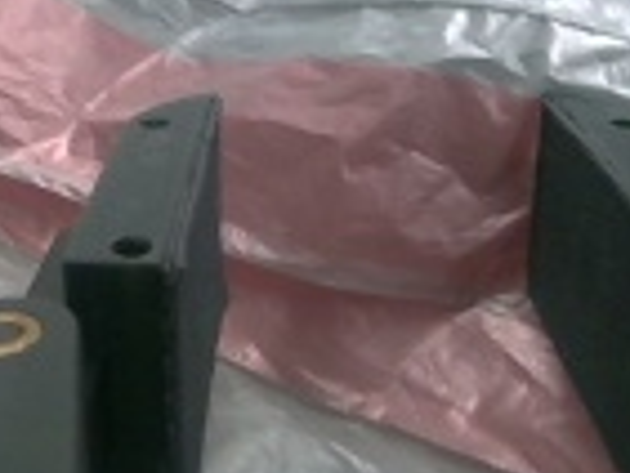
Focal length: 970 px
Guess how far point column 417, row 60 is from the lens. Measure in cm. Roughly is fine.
13 centimetres
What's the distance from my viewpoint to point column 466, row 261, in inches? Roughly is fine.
5 inches
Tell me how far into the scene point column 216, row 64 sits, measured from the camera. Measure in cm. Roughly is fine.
15 centimetres
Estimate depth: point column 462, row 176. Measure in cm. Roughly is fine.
13 centimetres
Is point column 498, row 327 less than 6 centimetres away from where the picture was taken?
no
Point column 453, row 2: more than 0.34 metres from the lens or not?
no
